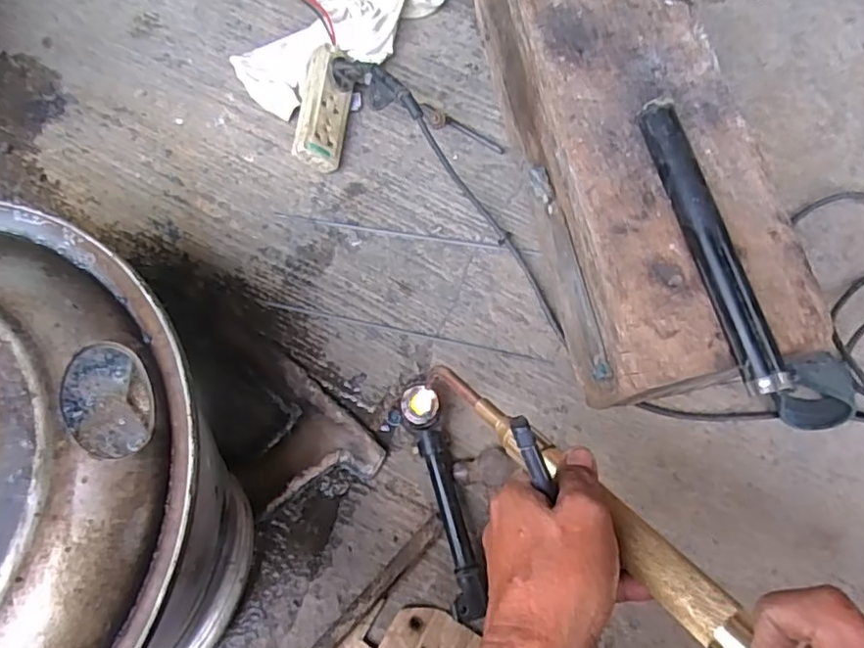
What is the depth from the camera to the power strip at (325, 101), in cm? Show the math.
Opposite edges: (332, 45), (314, 169)
Real size across the view ≈ 13.7 cm
Size in pixels = √((332 - 314)² + (169 - 45)²) = 125 px
Focal length ≈ 590 px
Distance from the camera = focal length × real size / size in pixels = 590 × 13.7 / 125 = 64.7 cm
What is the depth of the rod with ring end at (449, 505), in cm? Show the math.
Opposite edges: (413, 384), (478, 623)
Real size across the view ≈ 22.0 cm
Size in pixels = √((478 - 413)² + (623 - 384)²) = 248 px
Distance from the camera = focal length × real size / size in pixels = 590 × 22.0 / 248 = 52.3 cm
